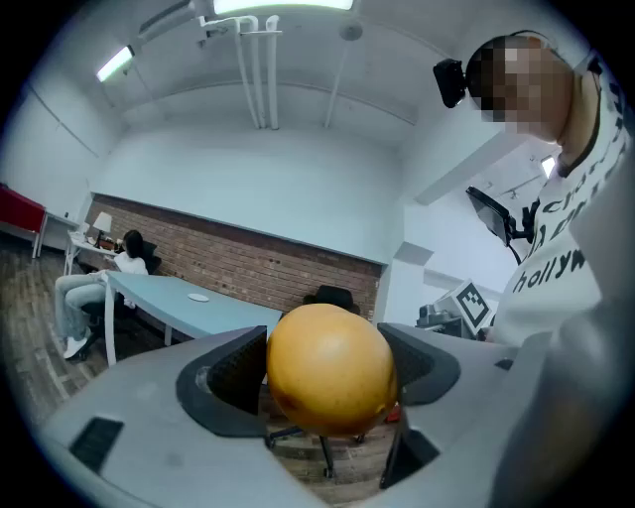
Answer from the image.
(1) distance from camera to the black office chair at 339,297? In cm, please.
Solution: 128.6
